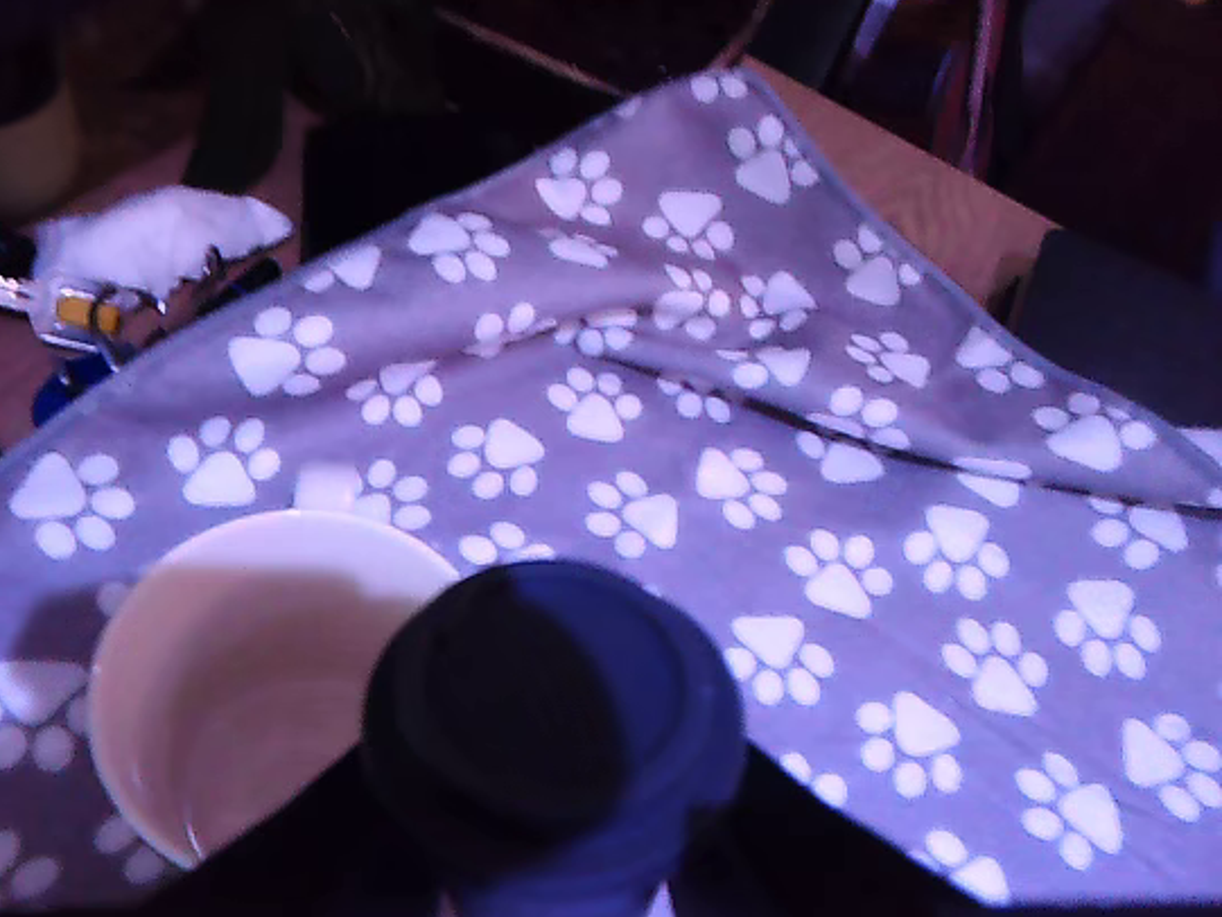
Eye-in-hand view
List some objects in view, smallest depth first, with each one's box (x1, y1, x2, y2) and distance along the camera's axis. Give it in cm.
white mug: [88, 465, 456, 867], 26.2 cm
crumpled white tissue: [32, 185, 294, 298], 35.2 cm

